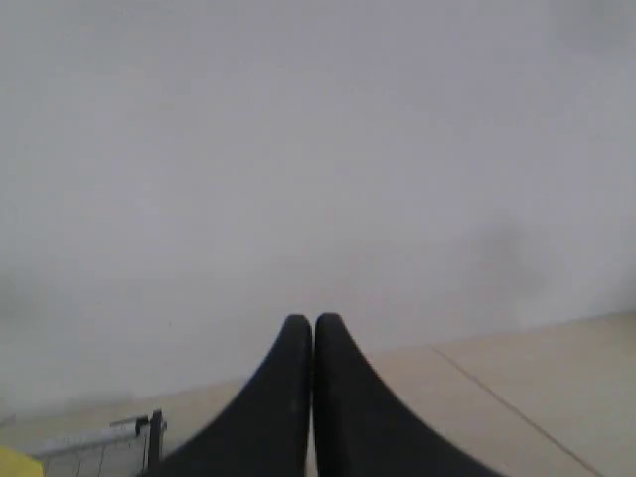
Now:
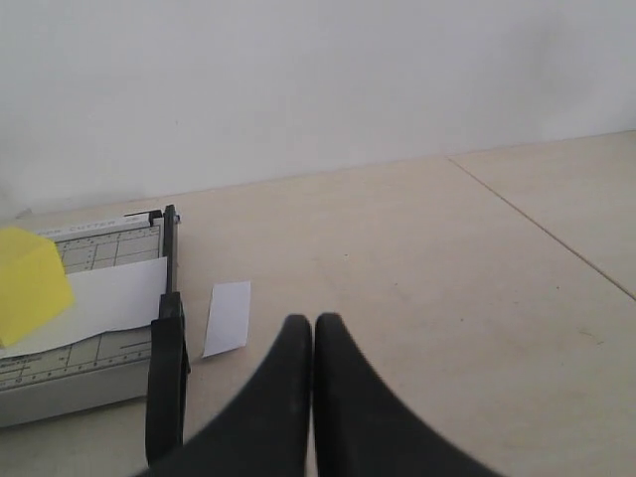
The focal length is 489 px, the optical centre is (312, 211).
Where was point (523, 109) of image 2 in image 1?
[498, 299]
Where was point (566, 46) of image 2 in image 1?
[526, 243]
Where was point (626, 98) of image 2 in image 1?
[592, 287]
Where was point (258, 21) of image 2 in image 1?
[251, 231]
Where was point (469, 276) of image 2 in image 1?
out of view
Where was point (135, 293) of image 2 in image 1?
out of view
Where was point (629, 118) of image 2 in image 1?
[600, 305]
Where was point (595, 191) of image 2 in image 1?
[579, 382]
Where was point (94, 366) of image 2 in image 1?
out of view
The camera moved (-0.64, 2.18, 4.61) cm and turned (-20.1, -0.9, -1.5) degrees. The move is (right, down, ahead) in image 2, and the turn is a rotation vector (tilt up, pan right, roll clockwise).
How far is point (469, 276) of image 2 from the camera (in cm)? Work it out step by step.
Match in image 1: out of view, so can't triangulate
Depth ≈ 47.9 cm
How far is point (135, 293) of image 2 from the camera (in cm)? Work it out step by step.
Match in image 1: out of view, so can't triangulate
Depth ≈ 41.8 cm
